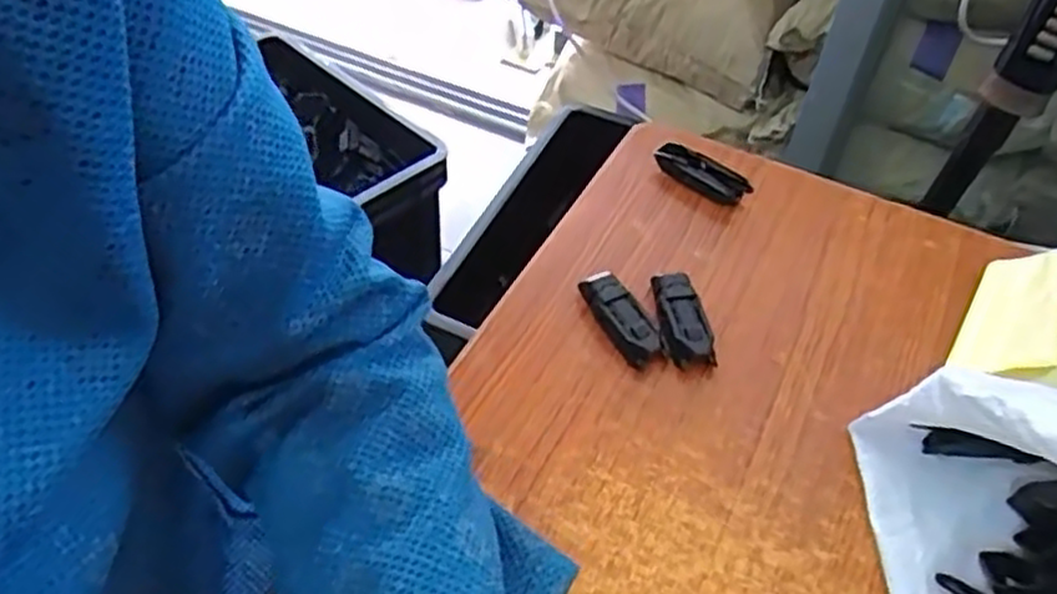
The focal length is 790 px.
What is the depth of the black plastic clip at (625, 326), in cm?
44.1
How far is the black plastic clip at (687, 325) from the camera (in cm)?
44.2
